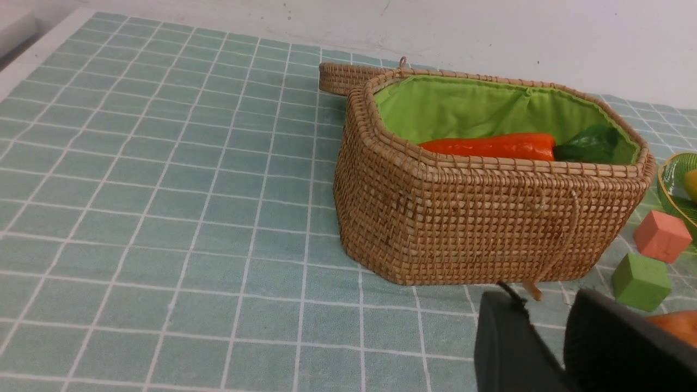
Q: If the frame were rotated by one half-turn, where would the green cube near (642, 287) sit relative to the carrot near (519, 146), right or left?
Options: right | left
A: left
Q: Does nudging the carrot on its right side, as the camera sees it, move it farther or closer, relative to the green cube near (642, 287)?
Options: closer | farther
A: farther
